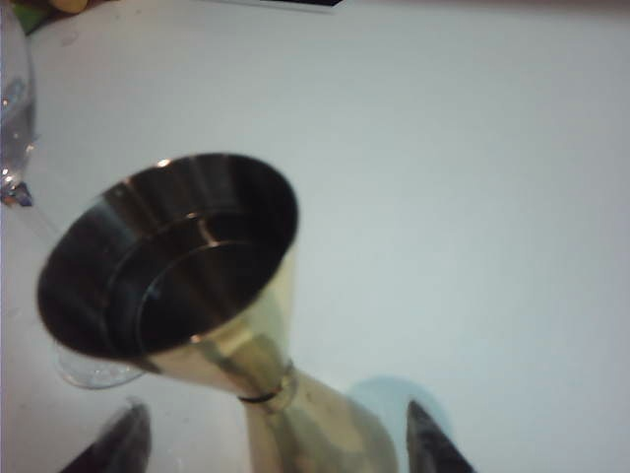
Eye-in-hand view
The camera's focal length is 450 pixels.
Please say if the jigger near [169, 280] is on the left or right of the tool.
Left
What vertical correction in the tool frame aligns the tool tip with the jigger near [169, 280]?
Up 2.7 centimeters
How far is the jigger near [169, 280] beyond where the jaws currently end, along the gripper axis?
0.9 centimeters
